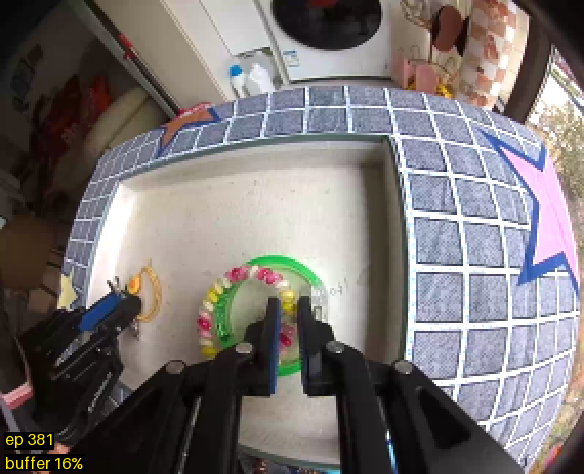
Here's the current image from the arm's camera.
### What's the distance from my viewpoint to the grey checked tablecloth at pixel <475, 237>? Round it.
around 12cm

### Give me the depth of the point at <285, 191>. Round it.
around 17cm

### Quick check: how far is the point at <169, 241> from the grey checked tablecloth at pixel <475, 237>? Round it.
around 26cm

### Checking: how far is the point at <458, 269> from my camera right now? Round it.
around 12cm

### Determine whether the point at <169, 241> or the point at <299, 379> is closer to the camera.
the point at <299, 379>

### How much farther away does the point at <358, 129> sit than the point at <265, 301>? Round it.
around 3cm

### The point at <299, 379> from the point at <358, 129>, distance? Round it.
around 21cm

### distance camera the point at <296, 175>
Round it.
around 18cm

